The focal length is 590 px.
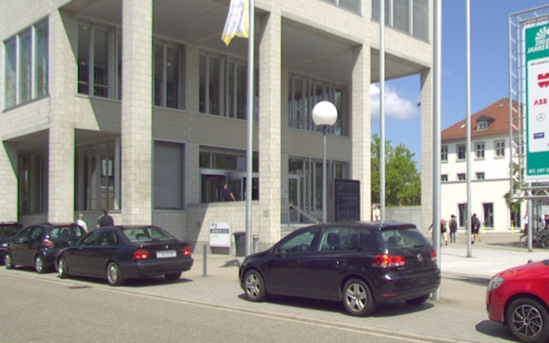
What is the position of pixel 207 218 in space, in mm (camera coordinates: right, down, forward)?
(-2718, 1902, 24732)

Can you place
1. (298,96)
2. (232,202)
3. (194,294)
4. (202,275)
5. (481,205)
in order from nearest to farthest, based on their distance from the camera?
(194,294) → (202,275) → (232,202) → (298,96) → (481,205)

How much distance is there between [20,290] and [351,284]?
867 cm

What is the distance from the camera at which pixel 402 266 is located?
9085mm

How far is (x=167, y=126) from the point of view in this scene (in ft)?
83.8

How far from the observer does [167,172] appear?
25717mm

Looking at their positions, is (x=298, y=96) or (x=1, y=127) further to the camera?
(x=298, y=96)

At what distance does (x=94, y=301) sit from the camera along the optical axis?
12.1 meters

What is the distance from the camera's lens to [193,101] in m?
26.5

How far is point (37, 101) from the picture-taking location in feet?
78.0

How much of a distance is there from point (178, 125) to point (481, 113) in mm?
56226

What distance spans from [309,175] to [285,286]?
2072cm

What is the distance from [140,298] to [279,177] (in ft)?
33.9

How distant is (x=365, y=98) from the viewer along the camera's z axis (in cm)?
2594

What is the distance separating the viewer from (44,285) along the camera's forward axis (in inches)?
614

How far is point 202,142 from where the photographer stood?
87.3 ft

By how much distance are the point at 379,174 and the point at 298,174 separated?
44.3 ft

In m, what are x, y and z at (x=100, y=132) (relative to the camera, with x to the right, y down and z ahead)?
(-6.60, -1.45, 23.54)

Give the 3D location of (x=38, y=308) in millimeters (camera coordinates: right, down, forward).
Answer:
(-4150, 2381, 10831)

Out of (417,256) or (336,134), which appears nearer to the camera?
(417,256)

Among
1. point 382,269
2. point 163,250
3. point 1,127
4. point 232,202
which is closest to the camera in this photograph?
point 382,269

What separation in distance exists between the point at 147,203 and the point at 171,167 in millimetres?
7500
